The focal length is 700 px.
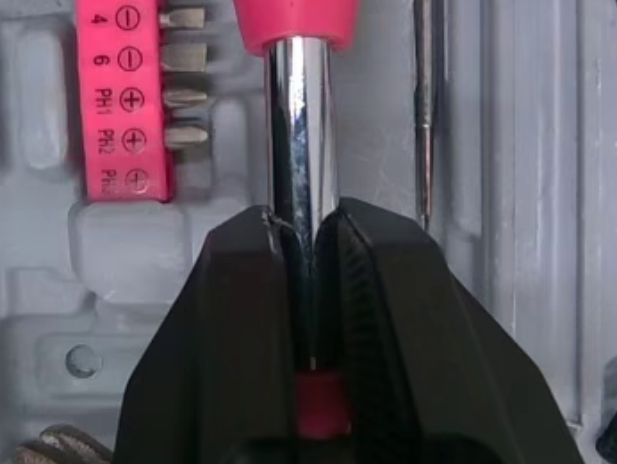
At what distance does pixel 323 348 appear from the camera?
0.094 meters

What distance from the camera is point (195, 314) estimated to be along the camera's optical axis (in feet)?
0.239

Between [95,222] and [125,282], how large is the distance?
0.043ft

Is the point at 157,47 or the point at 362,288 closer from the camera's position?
the point at 362,288

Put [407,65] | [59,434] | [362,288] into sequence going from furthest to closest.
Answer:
[407,65] → [59,434] → [362,288]

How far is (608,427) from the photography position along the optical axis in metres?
0.141

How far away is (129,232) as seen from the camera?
0.439 ft

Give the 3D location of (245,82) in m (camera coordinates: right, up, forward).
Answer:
(-0.013, 0.030, 0.141)

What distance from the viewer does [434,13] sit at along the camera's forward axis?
0.423 feet

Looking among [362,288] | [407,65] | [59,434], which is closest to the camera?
[362,288]

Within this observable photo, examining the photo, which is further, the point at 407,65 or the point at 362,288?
the point at 407,65

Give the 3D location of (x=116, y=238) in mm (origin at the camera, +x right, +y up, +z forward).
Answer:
(-37, -1, 134)

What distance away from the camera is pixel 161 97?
0.431 feet

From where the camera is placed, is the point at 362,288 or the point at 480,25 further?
the point at 480,25

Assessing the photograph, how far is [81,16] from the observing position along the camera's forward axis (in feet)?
0.419

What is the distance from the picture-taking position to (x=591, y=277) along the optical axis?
135 millimetres

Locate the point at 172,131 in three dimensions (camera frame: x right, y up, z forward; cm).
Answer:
(-2.7, 1.9, 13.3)

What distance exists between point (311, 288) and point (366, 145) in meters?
0.045

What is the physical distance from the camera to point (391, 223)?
0.294 feet

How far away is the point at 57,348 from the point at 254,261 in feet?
0.310

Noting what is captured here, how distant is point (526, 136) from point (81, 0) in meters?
0.086
